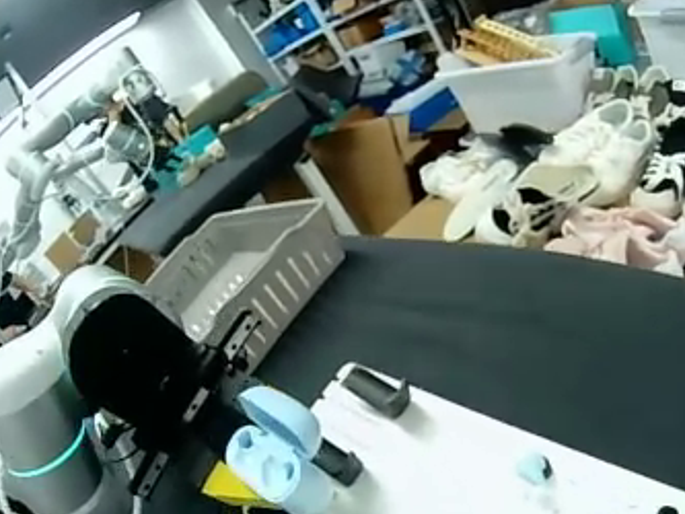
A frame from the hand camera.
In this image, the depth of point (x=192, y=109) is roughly 349.5cm.
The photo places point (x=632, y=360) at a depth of 23.4cm.
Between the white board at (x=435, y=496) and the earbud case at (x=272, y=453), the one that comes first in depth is the earbud case.
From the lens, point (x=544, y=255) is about 35.9cm away.
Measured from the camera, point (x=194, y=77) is 448.2cm away.
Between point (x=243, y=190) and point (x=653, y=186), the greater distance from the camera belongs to point (x=243, y=190).
